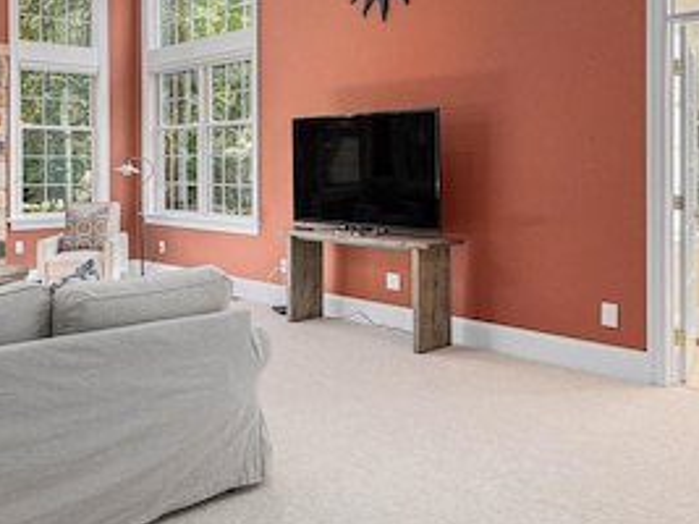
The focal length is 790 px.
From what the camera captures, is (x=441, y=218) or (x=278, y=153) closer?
(x=441, y=218)

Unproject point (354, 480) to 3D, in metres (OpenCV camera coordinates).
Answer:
(0.01, 0.80, 3.06)

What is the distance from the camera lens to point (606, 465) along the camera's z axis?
3.32 metres

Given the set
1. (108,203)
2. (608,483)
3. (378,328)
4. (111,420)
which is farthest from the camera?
(108,203)

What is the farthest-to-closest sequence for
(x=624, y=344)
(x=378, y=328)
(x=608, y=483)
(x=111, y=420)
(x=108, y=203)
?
(x=108, y=203), (x=378, y=328), (x=624, y=344), (x=608, y=483), (x=111, y=420)

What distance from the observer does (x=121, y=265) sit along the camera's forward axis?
7548mm

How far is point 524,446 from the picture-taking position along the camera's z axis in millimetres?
3480

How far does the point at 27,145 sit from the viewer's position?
24.0ft

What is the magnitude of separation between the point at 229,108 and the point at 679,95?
3866mm

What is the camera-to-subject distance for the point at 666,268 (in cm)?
429

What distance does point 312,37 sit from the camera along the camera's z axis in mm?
5911

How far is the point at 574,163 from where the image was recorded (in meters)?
4.58

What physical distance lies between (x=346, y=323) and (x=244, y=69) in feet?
8.02

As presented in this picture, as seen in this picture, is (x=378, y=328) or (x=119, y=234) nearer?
(x=378, y=328)

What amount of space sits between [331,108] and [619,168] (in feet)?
7.42

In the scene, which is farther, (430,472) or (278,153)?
(278,153)

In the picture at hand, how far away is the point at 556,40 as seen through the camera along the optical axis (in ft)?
14.9

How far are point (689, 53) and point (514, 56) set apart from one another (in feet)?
3.12

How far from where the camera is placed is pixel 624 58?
14.1 feet

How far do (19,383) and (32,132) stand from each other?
5784 mm

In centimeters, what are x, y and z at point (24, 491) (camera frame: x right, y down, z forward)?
(-93, 64, 226)

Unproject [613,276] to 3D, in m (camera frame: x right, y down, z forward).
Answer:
(1.44, 0.06, 4.49)

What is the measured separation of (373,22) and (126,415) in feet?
12.5
